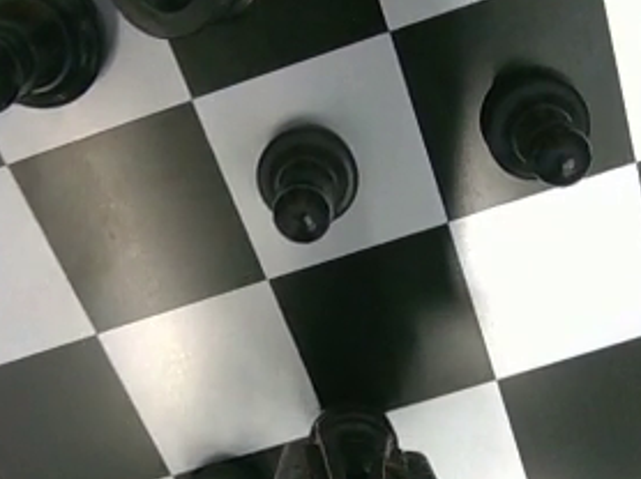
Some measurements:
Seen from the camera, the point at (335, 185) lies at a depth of 0.136 metres.
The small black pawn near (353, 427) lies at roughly 0.153 metres from the camera.
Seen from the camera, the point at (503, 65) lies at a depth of 0.139 metres.
